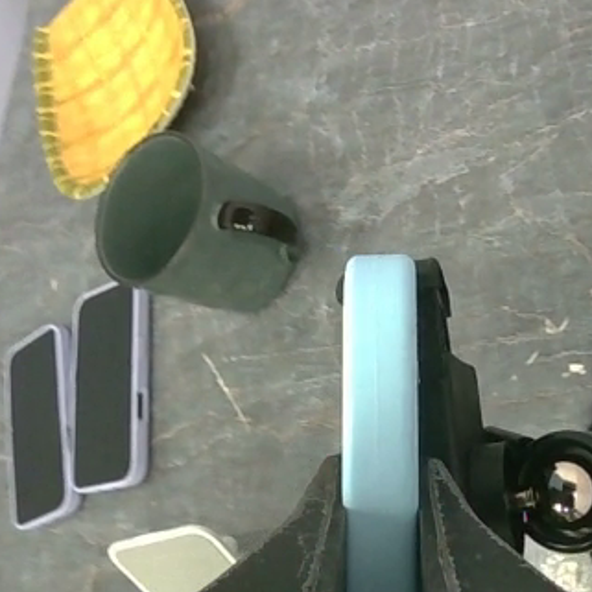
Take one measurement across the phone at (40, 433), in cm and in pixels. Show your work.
Physical span: about 15.4 cm
Opposite edges: (34, 333), (47, 525)
Span in pixels = sqrt((47 - 34)^2 + (525 - 333)^2) = 192 px
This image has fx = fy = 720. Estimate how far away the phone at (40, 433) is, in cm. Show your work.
Depth = focal length * physical span / span in pixels = 720 * 15.4 / 192 = 57.8 cm
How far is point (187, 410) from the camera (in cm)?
48.3
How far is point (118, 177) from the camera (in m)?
0.422
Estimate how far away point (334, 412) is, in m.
0.415
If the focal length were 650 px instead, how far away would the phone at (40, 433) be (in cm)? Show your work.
Depth = focal length * physical span / span in pixels = 650 * 15.4 / 192 = 52.1 cm
